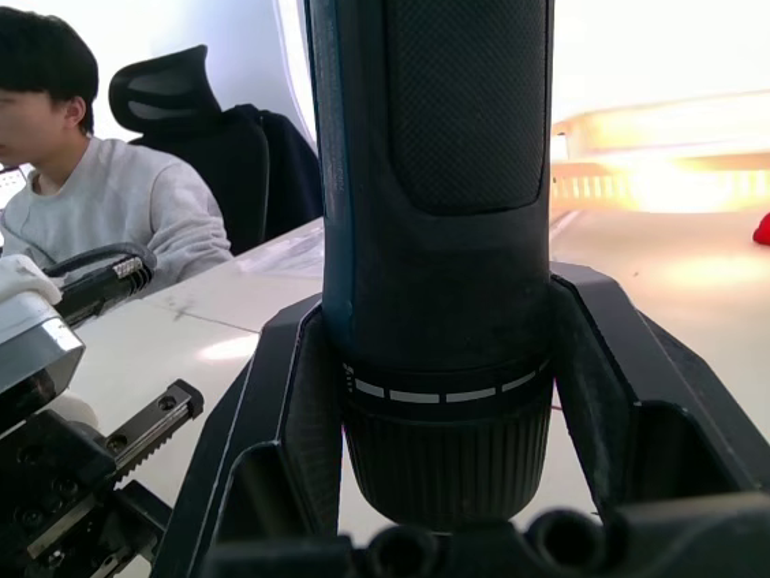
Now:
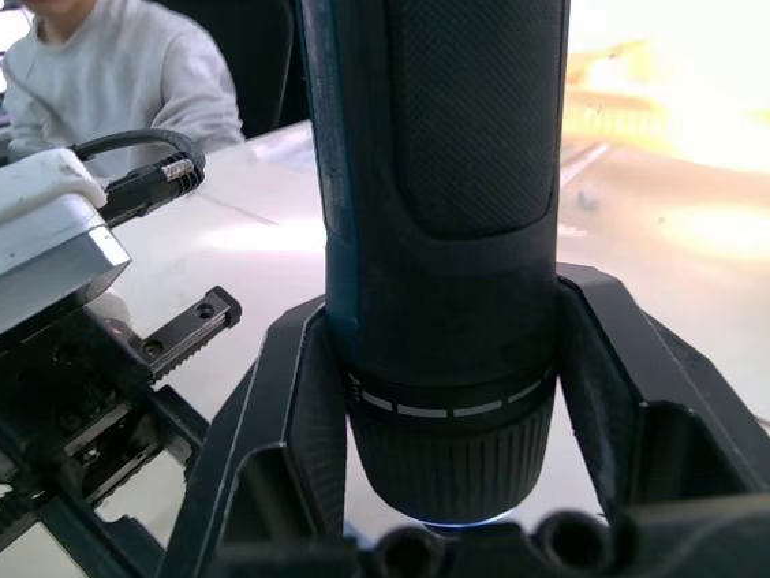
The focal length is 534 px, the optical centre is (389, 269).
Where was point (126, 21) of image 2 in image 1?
[114, 163]
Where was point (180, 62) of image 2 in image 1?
[167, 193]
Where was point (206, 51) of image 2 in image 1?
[191, 180]
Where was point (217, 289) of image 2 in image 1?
[179, 381]
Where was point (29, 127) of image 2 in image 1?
hidden
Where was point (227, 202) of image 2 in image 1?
[213, 319]
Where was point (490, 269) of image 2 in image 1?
moved
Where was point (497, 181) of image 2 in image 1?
moved
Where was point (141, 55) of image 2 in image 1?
[129, 192]
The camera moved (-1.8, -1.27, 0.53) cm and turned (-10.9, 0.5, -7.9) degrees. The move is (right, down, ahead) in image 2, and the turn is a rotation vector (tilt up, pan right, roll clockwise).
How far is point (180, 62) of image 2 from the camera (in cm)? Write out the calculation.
Match in image 1: (167, 193)
Lens distortion: small
Without the rotation = (167, 193) rotated by (10.9, -0.5, 7.9) degrees = (170, 52)
Disparity in x = 170 − 180 = -10 px
Pixels from centre = 170 − 389 = -219 px
Depth = (focal length × move right − pixels from centre × move ahead) / disparity = (534 × (-1.8) − (-219) × 0.53) / (-10) = (-961.2 − (-116.07)) / (-10) = -845.13 / (-10) = 84.5 cm
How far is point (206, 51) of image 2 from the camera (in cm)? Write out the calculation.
Match in image 1: (191, 180)
Lens distortion: small
Without the rotation = (191, 180) rotated by (10.9, -0.5, 7.9) degrees = (196, 42)
Disparity in x = 196 − 206 = -10 px
Pixels from centre = 196 − 389 = -193 px
Depth = (focal length × move right − pixels from centre × move ahead) / disparity = (534 × (-1.8) − (-193) × 0.53) / (-10) = (-961.2 − (-102.29)) / (-10) = -858.91 / (-10) = 85.9 cm
